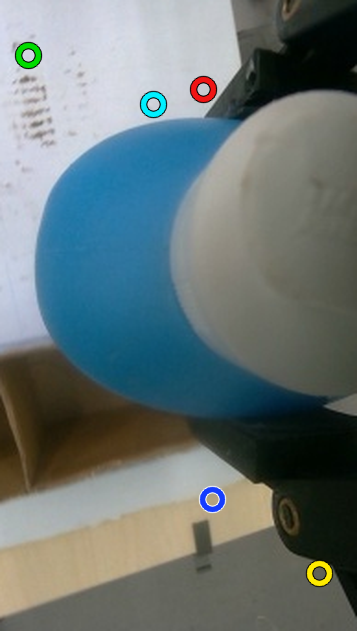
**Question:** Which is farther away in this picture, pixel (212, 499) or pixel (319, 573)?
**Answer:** pixel (319, 573)

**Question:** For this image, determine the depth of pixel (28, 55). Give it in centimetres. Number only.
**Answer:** 42.1

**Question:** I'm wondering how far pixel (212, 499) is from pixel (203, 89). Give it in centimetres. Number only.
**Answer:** 49.0

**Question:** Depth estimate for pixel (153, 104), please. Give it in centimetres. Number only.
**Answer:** 44.9

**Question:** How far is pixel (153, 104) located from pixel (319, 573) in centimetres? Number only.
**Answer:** 144.7

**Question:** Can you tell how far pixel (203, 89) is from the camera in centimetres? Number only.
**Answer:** 46.1

